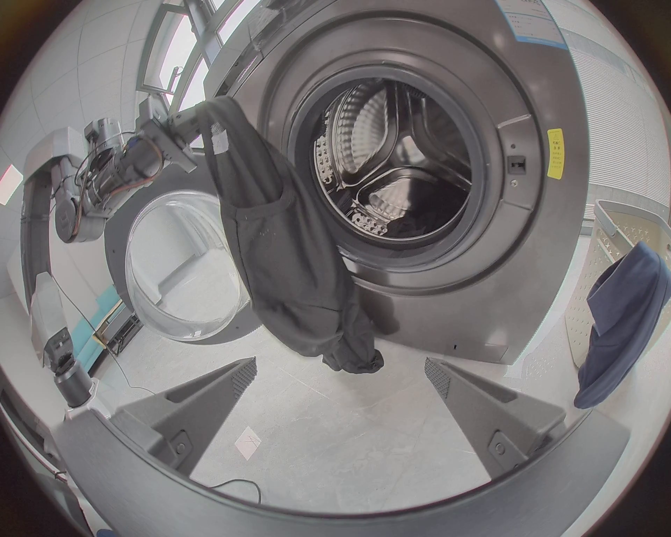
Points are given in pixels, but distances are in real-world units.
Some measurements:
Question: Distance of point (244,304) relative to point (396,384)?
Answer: 435 millimetres

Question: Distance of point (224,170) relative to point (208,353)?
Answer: 979 millimetres

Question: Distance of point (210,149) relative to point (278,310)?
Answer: 226 millimetres

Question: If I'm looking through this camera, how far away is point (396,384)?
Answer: 417 millimetres

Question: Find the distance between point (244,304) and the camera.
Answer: 385 millimetres

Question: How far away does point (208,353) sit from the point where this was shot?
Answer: 765 millimetres

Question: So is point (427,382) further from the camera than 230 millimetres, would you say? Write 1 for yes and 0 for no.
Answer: 1

